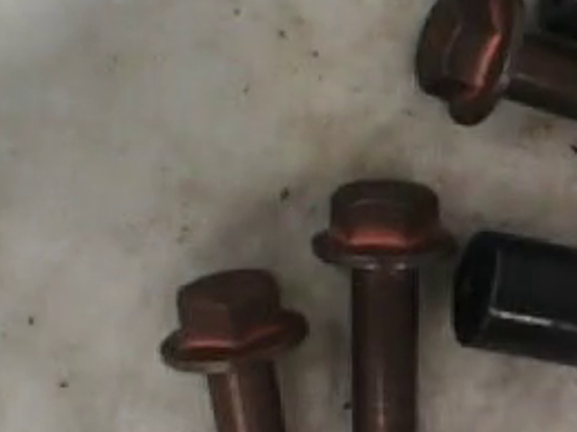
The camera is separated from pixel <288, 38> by 15.8 cm.
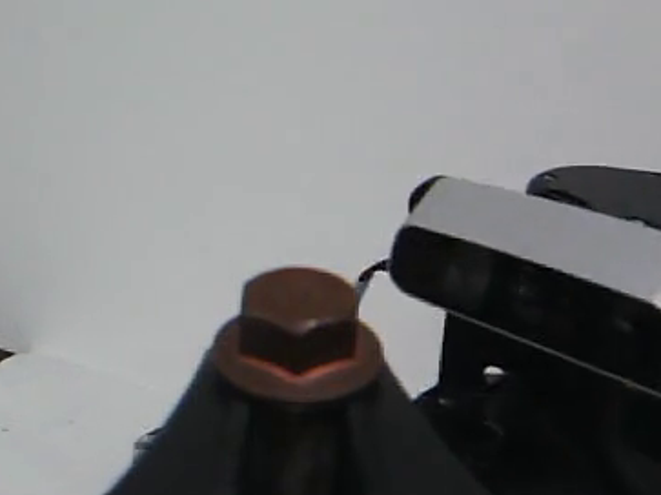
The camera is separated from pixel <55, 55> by 66.6 cm.
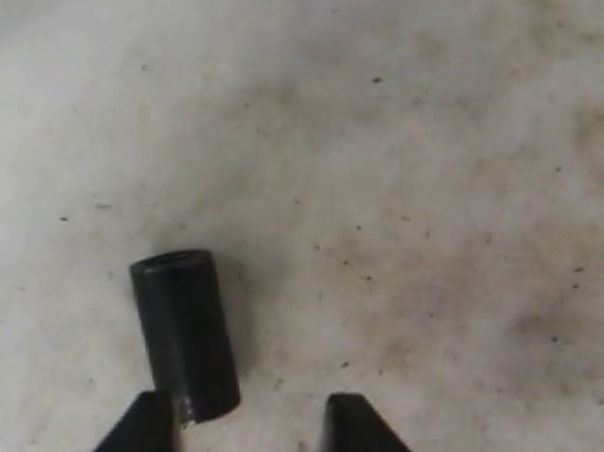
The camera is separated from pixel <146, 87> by 15.0 cm.
